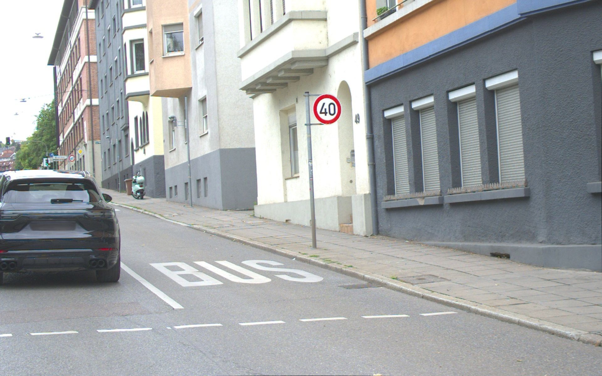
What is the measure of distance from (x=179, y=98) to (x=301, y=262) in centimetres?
2862

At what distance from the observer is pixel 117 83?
251 ft

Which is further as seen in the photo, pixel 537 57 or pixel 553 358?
pixel 537 57

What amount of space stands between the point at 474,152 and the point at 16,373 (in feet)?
37.0

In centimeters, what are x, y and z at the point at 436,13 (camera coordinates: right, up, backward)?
(247, 305, -1925)

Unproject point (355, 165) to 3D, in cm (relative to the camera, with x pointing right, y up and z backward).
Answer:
(127, 41, -2425)

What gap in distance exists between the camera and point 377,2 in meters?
22.3

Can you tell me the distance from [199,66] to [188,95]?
2.31 metres

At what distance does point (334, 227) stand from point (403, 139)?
406 centimetres

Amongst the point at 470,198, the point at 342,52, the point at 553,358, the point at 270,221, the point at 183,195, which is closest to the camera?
the point at 553,358

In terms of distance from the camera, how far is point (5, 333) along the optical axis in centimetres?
1101

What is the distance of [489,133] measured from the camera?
17.4 m

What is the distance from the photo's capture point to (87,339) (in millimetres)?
10425

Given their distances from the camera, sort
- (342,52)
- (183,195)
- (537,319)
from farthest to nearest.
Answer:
(183,195)
(342,52)
(537,319)

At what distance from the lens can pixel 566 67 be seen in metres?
14.9

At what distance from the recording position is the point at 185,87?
41.7 m

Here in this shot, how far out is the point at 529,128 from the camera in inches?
646

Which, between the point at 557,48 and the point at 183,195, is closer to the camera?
the point at 557,48

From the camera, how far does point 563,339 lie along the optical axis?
10.3m

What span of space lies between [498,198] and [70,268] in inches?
266

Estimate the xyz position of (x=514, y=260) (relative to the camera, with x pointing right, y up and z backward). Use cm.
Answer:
(331, -116, -1649)

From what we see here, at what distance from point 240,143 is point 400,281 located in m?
22.3

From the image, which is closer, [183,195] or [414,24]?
[414,24]
